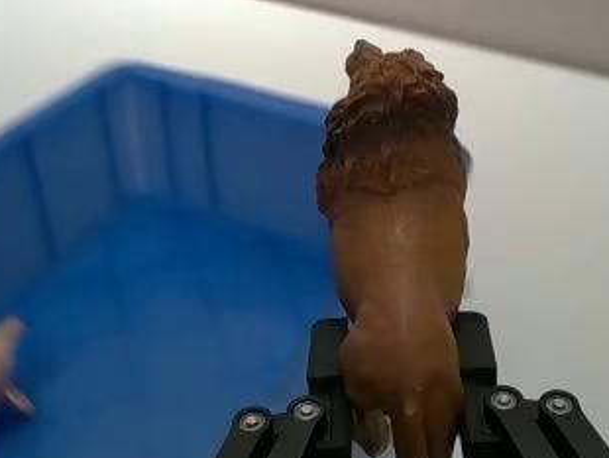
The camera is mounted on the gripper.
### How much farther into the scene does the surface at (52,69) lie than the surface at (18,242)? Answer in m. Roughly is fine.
About 0.19 m.

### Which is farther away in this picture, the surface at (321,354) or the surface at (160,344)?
The surface at (160,344).

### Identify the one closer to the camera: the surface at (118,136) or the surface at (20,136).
The surface at (20,136).

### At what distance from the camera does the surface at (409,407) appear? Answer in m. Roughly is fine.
About 0.15 m.

